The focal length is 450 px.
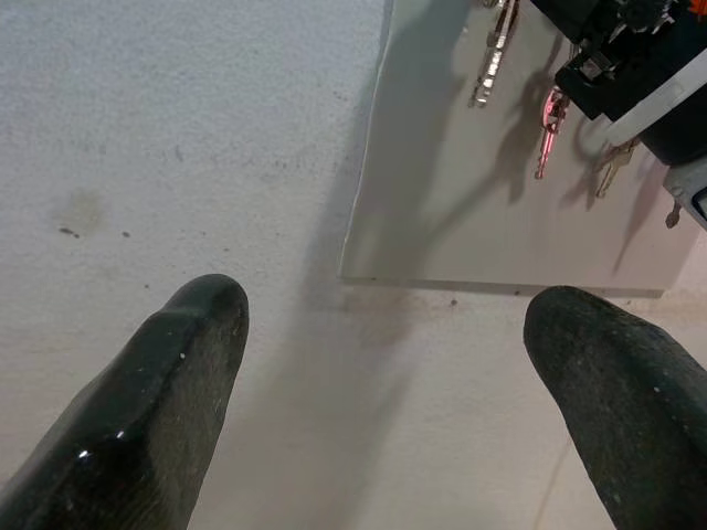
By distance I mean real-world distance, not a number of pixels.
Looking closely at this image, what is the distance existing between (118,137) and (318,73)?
105 millimetres

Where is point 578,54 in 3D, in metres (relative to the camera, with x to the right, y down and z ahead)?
(0.098, -0.093, 0.199)

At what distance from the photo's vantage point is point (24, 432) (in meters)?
0.275

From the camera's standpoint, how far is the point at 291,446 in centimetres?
33.6

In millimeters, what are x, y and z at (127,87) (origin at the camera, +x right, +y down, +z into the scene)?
(-110, -84, 213)

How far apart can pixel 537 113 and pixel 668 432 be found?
24.4cm

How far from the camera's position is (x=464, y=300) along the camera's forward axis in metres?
0.318

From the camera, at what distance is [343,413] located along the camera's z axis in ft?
1.101

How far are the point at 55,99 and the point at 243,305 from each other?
0.593 feet

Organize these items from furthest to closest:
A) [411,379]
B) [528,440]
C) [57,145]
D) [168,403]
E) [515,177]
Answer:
[528,440] → [411,379] → [515,177] → [57,145] → [168,403]

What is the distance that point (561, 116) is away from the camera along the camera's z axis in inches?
10.49

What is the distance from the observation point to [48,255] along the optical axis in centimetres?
23.5

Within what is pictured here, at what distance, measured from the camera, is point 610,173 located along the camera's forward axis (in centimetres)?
29.8

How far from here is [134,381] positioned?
0.200 ft

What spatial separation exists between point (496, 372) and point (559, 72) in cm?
23.1

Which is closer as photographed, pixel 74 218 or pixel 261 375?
pixel 74 218

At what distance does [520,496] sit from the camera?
443mm

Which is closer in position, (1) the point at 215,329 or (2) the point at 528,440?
(1) the point at 215,329

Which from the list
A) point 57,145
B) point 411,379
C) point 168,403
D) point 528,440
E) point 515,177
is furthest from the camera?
point 528,440

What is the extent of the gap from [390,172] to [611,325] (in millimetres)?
197

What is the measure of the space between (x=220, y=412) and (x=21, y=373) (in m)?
0.244

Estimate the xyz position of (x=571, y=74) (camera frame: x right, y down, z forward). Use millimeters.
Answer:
(98, -87, 205)

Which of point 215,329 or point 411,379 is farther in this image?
point 411,379
